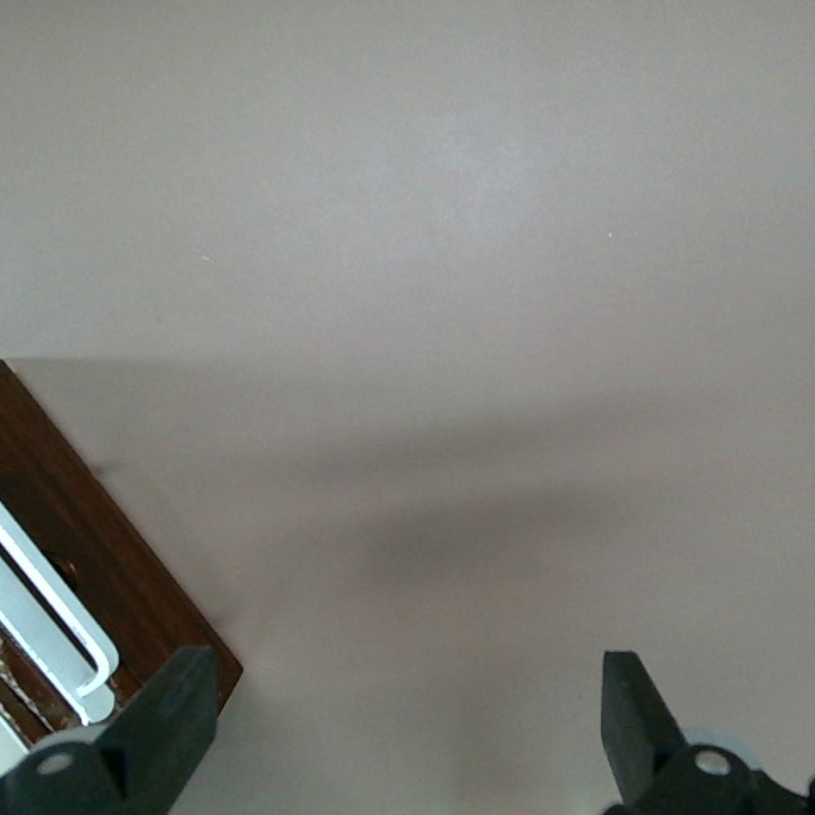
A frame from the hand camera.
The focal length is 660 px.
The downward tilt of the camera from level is 77 degrees.
